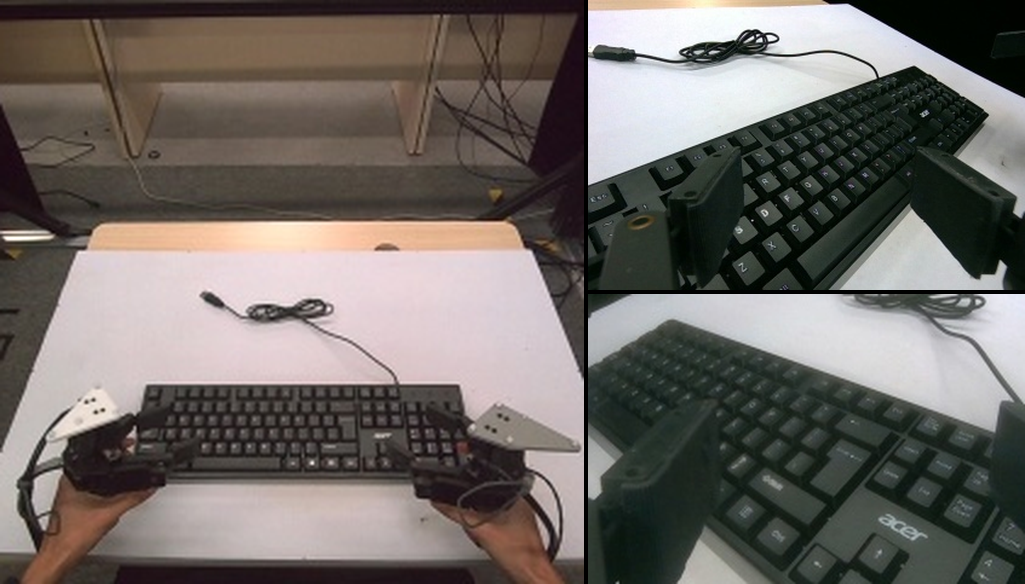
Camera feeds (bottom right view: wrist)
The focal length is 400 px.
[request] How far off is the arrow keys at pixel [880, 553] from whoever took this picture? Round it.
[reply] 7 inches
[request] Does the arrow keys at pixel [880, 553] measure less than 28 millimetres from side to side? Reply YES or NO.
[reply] YES
